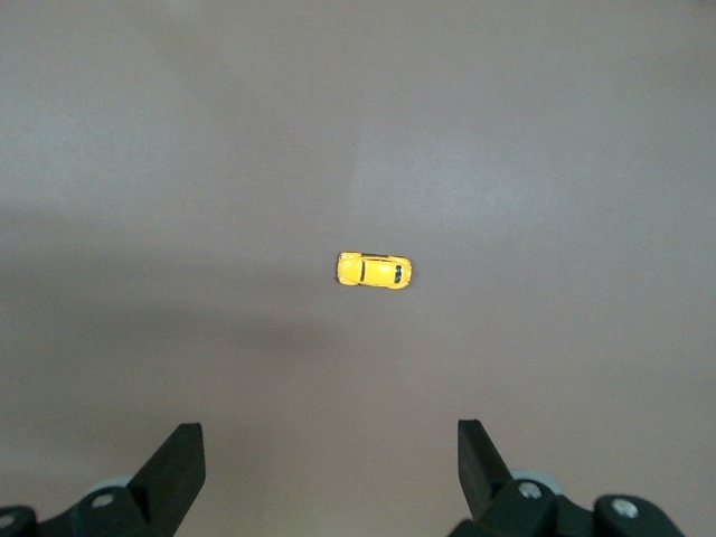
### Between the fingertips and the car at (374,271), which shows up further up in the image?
The car at (374,271) is further up in the image.

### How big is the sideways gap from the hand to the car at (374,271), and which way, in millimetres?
For the car at (374,271): 34 millimetres to the right.

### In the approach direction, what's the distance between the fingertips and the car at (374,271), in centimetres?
About 43.9 centimetres.

